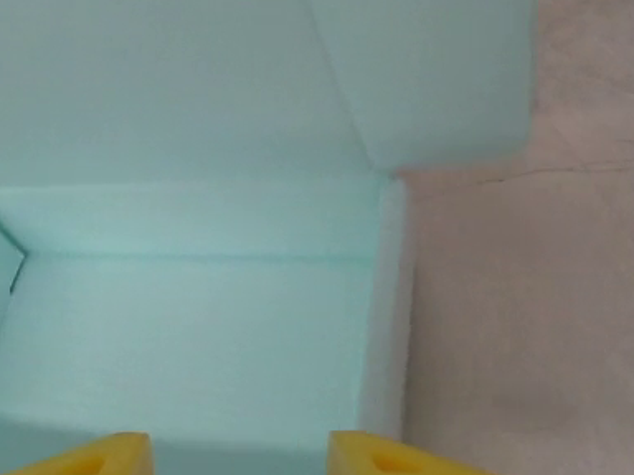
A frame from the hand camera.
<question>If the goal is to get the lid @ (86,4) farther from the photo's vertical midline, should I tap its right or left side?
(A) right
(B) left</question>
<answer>(A) right</answer>
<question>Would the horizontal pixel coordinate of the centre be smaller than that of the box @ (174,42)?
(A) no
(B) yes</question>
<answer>(A) no</answer>
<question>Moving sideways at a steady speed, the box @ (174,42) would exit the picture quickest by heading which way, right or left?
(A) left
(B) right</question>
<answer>(A) left</answer>
